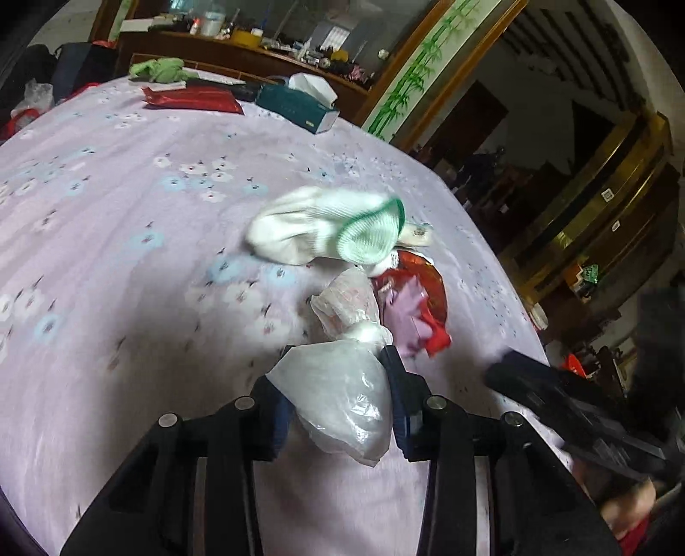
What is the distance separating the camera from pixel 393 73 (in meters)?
0.795

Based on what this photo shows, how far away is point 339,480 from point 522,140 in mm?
5709

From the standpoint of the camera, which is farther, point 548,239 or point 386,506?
point 548,239

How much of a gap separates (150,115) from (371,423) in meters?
0.413

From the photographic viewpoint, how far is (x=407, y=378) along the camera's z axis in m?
0.094

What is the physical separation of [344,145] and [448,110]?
4.651 metres

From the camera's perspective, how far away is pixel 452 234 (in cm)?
43.9

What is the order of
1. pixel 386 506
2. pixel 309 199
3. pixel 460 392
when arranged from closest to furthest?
pixel 386 506 → pixel 309 199 → pixel 460 392

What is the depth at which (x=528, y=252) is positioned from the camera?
5.739 feet

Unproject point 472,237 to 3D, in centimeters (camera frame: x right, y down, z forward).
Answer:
(27.5, -9.9, 50.0)

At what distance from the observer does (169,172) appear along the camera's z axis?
18.9 cm

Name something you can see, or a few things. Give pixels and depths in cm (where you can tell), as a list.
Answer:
- green cuff [370, 237]: 17.4 cm
- crumpled clear plastic bag [338, 398]

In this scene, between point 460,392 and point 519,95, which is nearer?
point 460,392

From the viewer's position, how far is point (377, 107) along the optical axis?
102.4 centimetres

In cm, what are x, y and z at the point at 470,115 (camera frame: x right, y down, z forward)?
(233.9, -307.7, 363.1)

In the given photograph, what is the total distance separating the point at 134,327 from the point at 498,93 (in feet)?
18.187

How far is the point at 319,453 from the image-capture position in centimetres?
11.9

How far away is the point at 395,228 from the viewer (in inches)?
7.03
